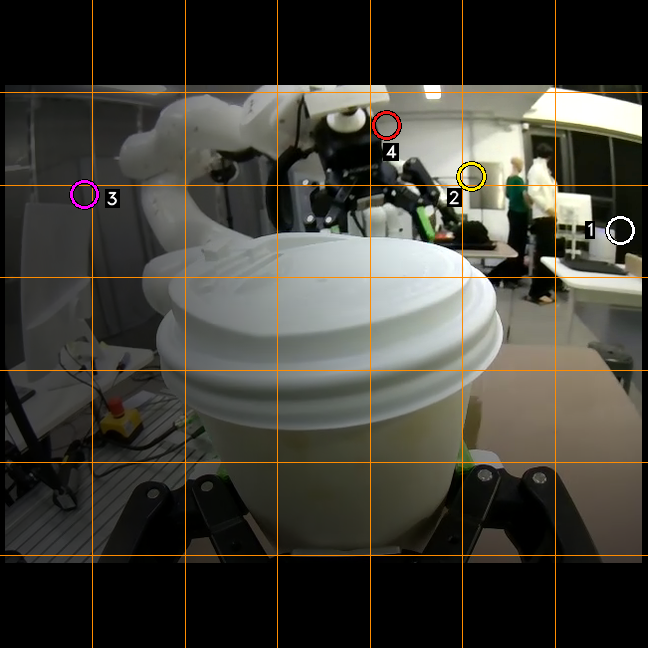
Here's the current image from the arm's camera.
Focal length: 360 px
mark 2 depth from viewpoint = 5.55 m.
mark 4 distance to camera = 5.73 m.
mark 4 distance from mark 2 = 1.76 m.
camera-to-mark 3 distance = 2.62 m.
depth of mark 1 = 4.72 m.
